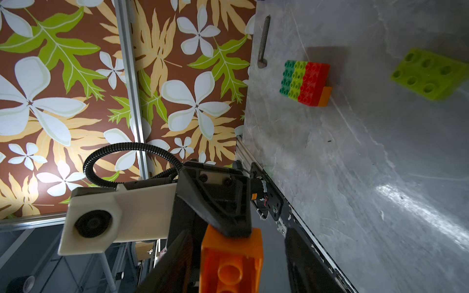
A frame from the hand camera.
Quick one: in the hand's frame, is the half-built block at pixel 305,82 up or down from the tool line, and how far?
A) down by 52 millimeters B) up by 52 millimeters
B) up by 52 millimeters

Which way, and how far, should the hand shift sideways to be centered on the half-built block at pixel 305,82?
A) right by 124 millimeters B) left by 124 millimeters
A) right by 124 millimeters

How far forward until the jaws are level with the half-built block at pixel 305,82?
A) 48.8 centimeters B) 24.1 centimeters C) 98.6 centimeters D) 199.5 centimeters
B) 24.1 centimeters

